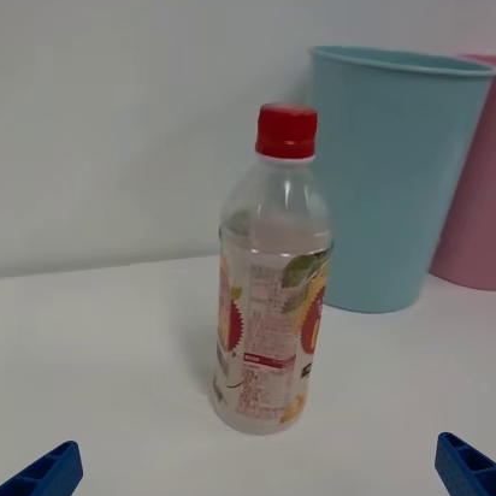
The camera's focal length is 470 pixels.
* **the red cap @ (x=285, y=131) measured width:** 3.0 centimetres
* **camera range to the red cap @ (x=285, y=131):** 23.7 centimetres
